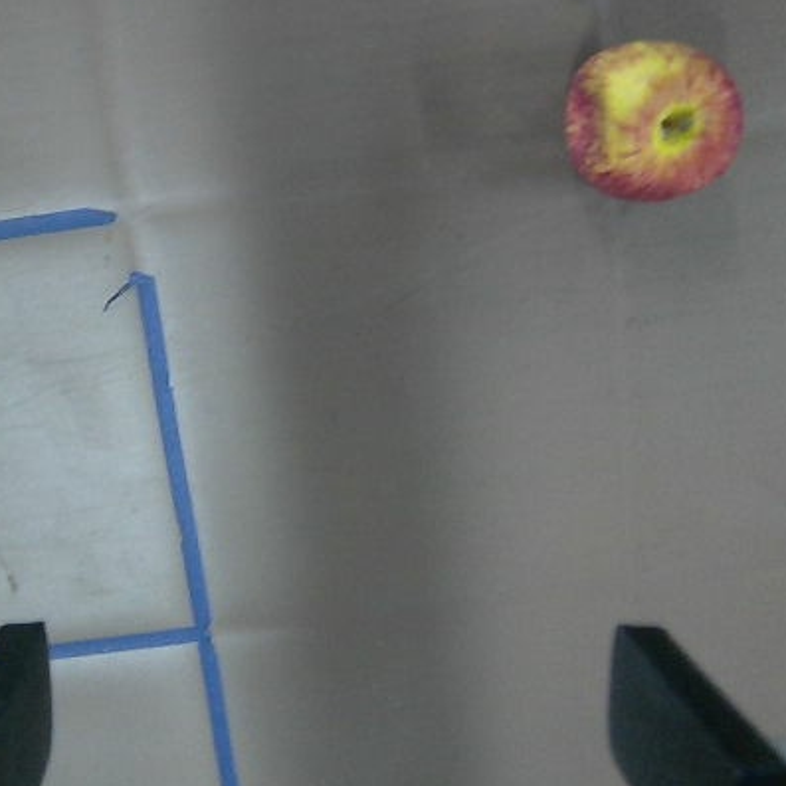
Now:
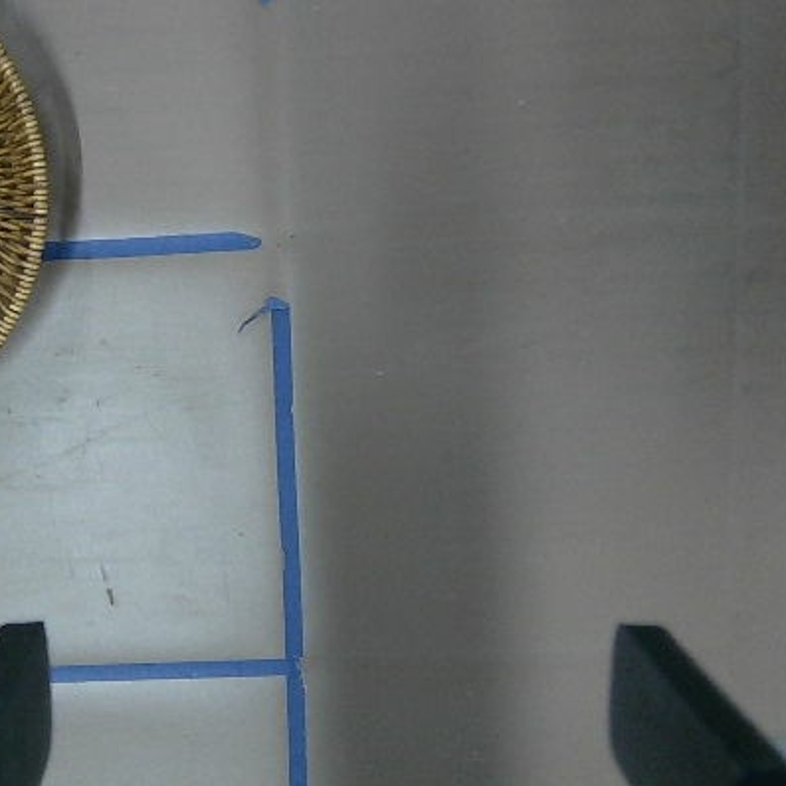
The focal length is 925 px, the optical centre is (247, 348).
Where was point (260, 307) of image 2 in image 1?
[124, 283]
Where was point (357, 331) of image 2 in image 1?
[226, 298]
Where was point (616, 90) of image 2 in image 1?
[472, 22]
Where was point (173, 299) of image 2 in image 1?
[33, 283]
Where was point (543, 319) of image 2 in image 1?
[416, 269]
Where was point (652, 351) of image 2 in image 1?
[530, 291]
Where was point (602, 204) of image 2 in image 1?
[467, 145]
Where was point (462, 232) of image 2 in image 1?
[324, 187]
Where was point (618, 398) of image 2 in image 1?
[499, 342]
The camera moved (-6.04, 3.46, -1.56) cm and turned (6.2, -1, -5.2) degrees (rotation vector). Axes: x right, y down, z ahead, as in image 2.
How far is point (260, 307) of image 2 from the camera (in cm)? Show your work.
Same point in image 1: (124, 283)
Lens distortion: small
With the camera's turn undone = (124, 283) rotated by (-6.2, 1, 5.2) degrees = (142, 373)
Parallax in x = 142 - 260 = -118 px
Pixels from centre = 142 - 247 = -105 px
Depth = (focal length · move right - pixels from centre · move ahead) / parallax = (925 · (-6.04) - (-105) · (-1.56)) / (-118) = (-5587 - 163.8) / (-118) = -5750.8 / (-118) = 48.7 cm
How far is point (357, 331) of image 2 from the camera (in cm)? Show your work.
Same point in image 1: (226, 298)
Lens distortion: small
With the camera's turn undone = (226, 298) rotated by (-6.2, 1, 5.2) degrees = (242, 397)
Parallax in x = 242 - 357 = -115 px
Pixels from centre = 242 - 247 = -5 px
Depth = (focal length · move right - pixels from centre · move ahead) / parallax = (925 · (-6.04) - (-5) · (-1.56)) / (-115) = (-5587 - 7.8) / (-115) = -5594.8 / (-115) = 48.7 cm
